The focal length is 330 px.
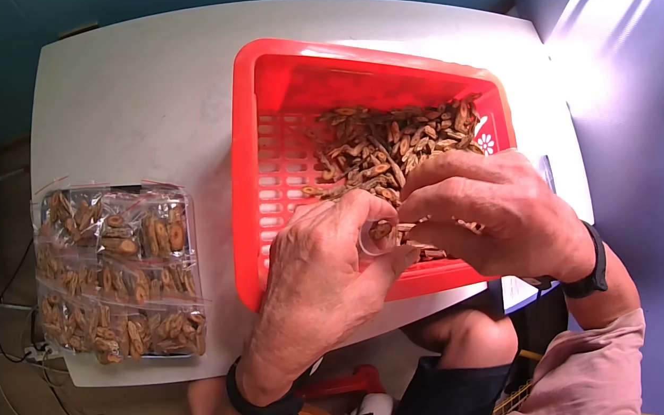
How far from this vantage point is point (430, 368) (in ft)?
1.598

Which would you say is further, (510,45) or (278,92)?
(510,45)

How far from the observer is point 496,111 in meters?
0.324

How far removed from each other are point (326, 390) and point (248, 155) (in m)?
0.717

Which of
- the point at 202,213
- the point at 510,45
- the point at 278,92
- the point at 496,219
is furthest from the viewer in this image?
the point at 510,45

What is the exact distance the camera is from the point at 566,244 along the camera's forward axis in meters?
0.175

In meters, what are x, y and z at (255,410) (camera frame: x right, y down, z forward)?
(-0.055, 0.156, 0.208)

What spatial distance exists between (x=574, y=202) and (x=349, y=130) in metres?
0.520

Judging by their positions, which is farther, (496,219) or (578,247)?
(578,247)

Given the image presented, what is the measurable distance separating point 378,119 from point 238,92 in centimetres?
19.6

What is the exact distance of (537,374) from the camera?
279mm

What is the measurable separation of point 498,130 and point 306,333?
11.57 inches

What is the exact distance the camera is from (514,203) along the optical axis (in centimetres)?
15.3

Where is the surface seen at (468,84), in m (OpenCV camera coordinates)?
(0.155, -0.134, 0.325)

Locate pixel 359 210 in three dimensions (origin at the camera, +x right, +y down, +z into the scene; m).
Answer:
(0.017, 0.002, 0.206)

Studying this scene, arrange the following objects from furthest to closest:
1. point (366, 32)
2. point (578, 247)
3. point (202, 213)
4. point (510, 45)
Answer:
point (510, 45) → point (366, 32) → point (202, 213) → point (578, 247)

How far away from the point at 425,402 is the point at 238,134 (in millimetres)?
511

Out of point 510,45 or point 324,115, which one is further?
point 510,45

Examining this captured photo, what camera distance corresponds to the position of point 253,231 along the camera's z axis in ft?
0.774

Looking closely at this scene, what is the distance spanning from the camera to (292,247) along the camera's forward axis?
0.202 metres

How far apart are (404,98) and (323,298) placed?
0.249 meters

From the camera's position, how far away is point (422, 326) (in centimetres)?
56.0

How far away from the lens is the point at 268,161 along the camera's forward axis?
1.229 ft
